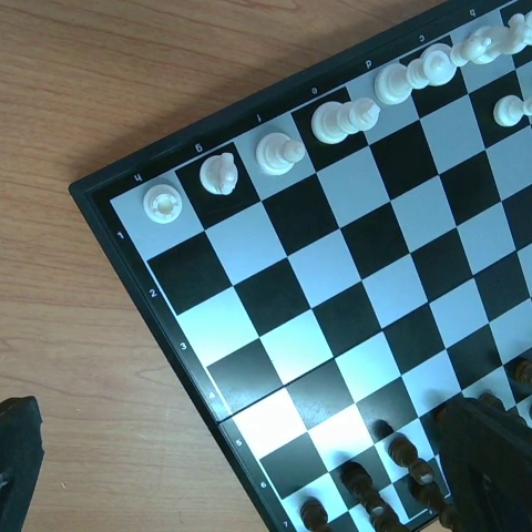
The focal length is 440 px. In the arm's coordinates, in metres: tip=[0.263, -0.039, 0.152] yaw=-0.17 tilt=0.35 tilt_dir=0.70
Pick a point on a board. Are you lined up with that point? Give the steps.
Board: pixel (374, 283)
Where the gripper would land: (183, 297)
Offset right in the image ≈ 0.102 m
Offset up in the image ≈ 0.002 m
Image right, in the arm's axes = (cos(yaw), sin(yaw)) = (cos(-0.17), sin(-0.17)) = (0.986, -0.169)
Image up, in the arm's axes = (-sin(yaw), cos(yaw)) = (0.169, 0.986)
Move = offset right · image right + offset up · image up = 0.102 · (0.986, -0.169) + 0.002 · (0.169, 0.986) = (0.101, -0.015) m
Goal = tip + move = (0.263, -0.039) + (0.101, -0.015) = (0.364, -0.054) m
Length of the move = √(0.101² + (-0.015)²) = 0.102 m
Lined up (within 0.02 m)? 0.102 ≥ 0.02, so no
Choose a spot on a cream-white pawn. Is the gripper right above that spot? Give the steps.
Cream-white pawn: pixel (278, 152)
Where the gripper would land: (183, 297)
Offset right in the image ≈ 0.041 m
Offset up in the image ≈ 0.068 m
Image right, in the arm's axes = (cos(yaw), sin(yaw)) = (cos(-0.17), sin(-0.17)) = (0.986, -0.169)
Image up, in the arm's axes = (-sin(yaw), cos(yaw)) = (0.169, 0.986)
Move = offset right · image right + offset up · image up = 0.041 · (0.986, -0.169) + 0.068 · (0.169, 0.986) = (0.052, 0.060) m
Goal = tip + move = (0.263, -0.039) + (0.052, 0.060) = (0.315, 0.021) m
Length of the move = √(0.052² + 0.060²) = 0.079 m
Lined up (within 0.02 m)? 0.079 ≥ 0.02, so no
